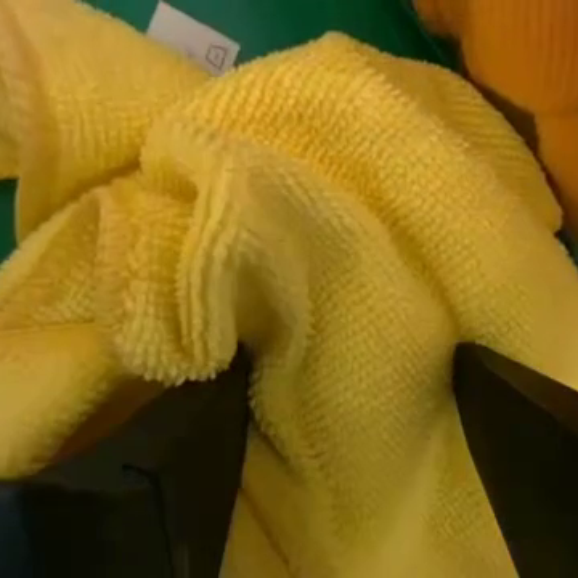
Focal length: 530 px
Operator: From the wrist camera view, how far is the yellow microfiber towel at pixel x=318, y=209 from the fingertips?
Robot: 3.9 centimeters.
